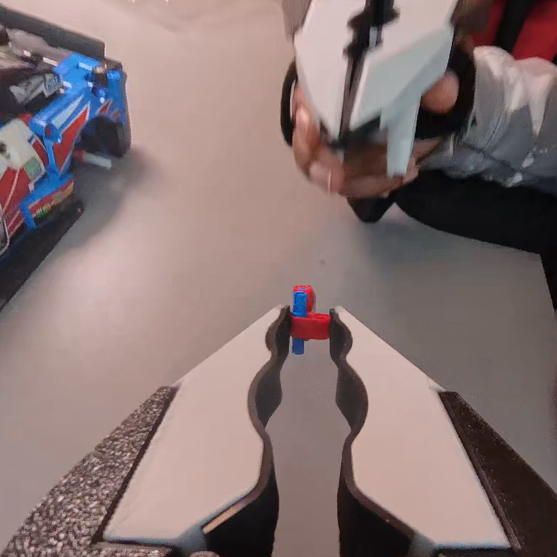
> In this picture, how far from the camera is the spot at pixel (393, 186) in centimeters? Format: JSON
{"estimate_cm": 24.9}
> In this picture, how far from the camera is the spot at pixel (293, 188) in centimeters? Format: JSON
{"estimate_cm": 32.4}
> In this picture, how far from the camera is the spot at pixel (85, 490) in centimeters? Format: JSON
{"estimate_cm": 6.8}
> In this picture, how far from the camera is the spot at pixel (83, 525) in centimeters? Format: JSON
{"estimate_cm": 6.1}
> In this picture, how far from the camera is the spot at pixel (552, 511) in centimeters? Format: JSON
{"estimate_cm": 5.8}
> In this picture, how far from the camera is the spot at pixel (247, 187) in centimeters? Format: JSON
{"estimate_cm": 31.3}
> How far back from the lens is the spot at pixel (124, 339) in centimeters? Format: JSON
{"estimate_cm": 20.5}
